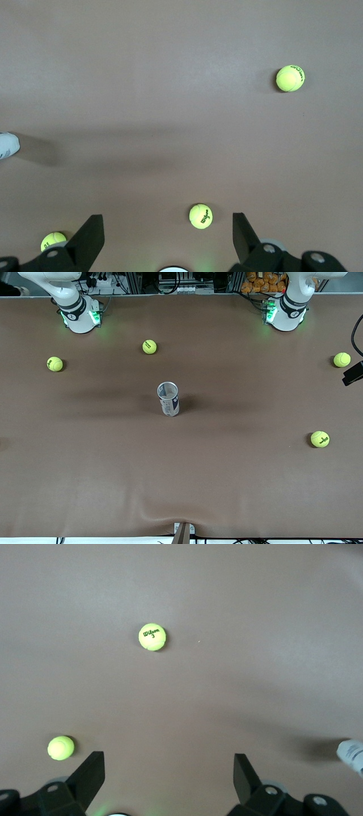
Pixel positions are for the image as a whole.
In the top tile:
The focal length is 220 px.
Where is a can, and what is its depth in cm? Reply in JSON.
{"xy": [6, 145], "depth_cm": 58.6}
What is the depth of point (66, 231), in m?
0.700
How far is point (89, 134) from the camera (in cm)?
63.9
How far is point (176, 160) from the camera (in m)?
0.649
